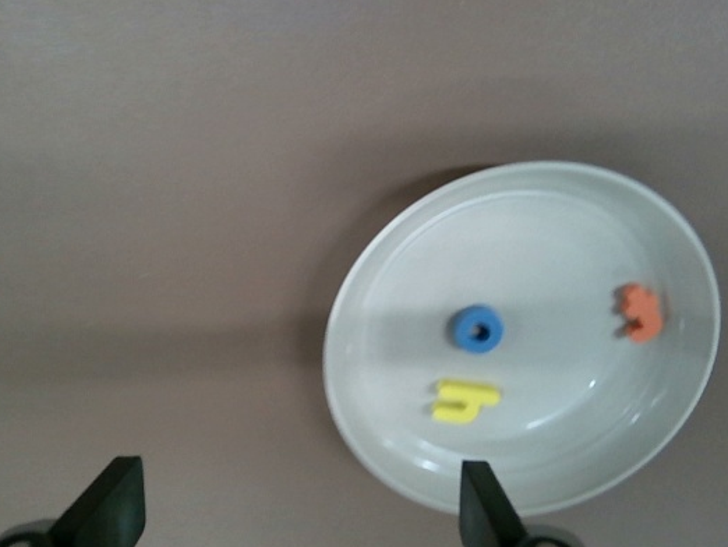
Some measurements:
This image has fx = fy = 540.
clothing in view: no
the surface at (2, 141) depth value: 25.3 cm
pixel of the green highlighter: not found
